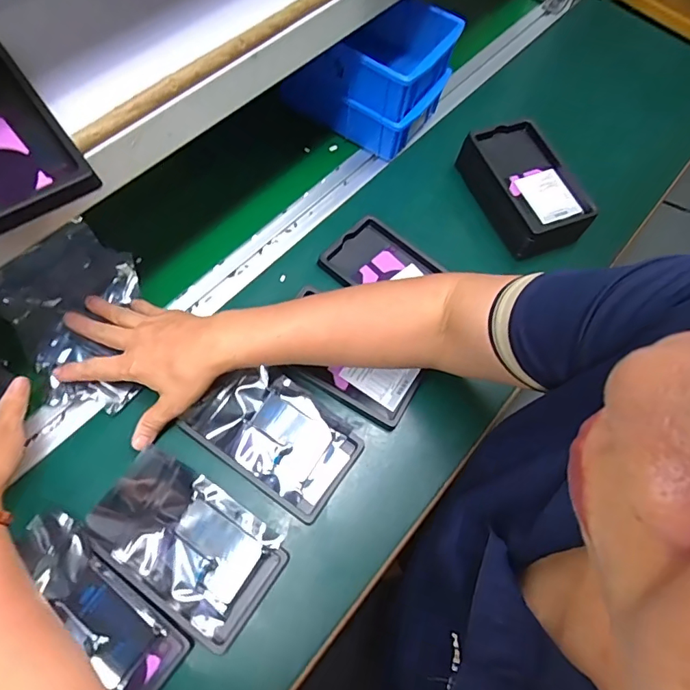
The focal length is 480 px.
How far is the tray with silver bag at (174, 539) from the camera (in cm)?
41.7
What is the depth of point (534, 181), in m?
0.562
